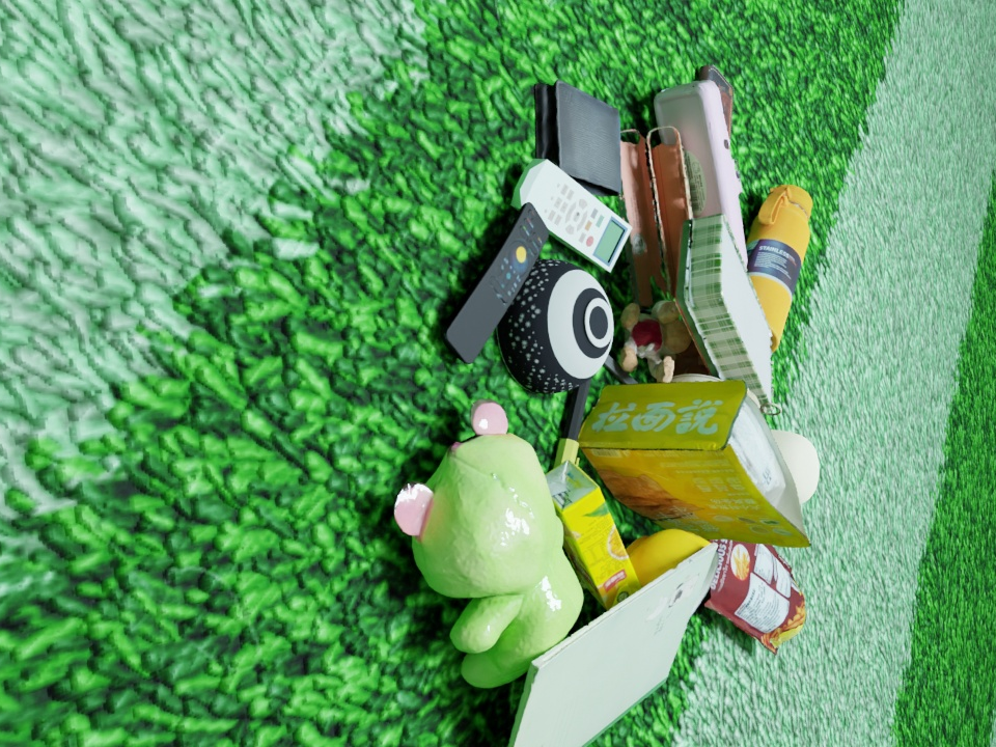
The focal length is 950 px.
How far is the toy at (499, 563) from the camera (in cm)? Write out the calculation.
Endpoints: (473, 405), (570, 631)
True size ≈ 19.0 cm
Size in the image = sqrt((570 - 473)^2 + (631 - 405)^2) = 246 px
Depth = focal length * true size / size in the image = 950 * 19.0 / 246 = 73.4 cm
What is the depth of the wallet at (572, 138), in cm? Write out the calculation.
Endpoints: (537, 84), (619, 194)
True size ≈ 13.0 cm
Size in the image = sqrt((619 - 537)^2 + (194 - 84)^2) = 137 px
Depth = focal length * true size / size in the image = 950 * 13.0 / 137 = 90.1 cm
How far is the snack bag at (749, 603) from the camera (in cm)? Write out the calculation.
Endpoints: (769, 545), (770, 651)
True size ≈ 12.6 cm
Size in the image = sqrt((770 - 769)^2 + (651 - 545)^2) = 106 px
Depth = focal length * true size / size in the image = 950 * 12.6 / 106 = 112.9 cm
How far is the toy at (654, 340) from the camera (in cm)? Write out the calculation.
Endpoints: (666, 299), (666, 382)
True size ≈ 8.4 cm
Size in the image = 382 - 299 = 83 px
Depth = focal length * true size / size in the image = 950 * 8.4 / 83 = 96.1 cm
